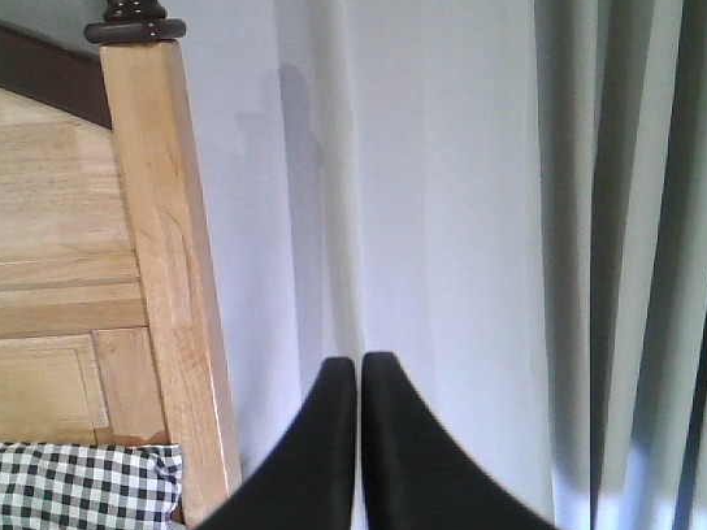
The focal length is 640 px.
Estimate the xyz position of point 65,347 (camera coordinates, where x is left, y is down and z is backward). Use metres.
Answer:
(0.319, 0.091, -0.727)

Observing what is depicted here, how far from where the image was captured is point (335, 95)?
0.731 meters

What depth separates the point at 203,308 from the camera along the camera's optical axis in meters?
0.702

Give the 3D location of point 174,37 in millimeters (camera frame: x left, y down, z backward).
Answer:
(174, -223, -625)

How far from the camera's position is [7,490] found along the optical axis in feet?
2.339

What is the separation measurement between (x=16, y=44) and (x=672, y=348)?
3.006 ft

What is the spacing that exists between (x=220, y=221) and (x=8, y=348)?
27.5cm

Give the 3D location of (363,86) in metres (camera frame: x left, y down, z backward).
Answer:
(-0.012, -0.207, -0.739)

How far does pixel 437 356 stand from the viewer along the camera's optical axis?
33.08 inches

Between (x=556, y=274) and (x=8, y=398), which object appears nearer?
(x=8, y=398)

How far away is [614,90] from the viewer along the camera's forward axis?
83.3cm

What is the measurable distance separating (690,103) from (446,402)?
1.655 ft

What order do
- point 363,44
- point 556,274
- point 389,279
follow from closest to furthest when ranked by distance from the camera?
point 363,44 < point 389,279 < point 556,274

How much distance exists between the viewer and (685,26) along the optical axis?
813mm

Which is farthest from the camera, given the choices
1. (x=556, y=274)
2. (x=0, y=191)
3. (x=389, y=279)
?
(x=556, y=274)

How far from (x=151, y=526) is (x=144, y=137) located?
0.427 m

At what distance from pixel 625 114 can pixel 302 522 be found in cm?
87.1

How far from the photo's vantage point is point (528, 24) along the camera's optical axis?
709 millimetres

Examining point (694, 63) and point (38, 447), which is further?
point (694, 63)

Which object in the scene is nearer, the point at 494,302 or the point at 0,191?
the point at 0,191

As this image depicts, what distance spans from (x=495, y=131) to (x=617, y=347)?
0.383 m

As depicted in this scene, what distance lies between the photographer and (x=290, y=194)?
0.813m

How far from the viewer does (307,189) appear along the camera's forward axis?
80.6 cm
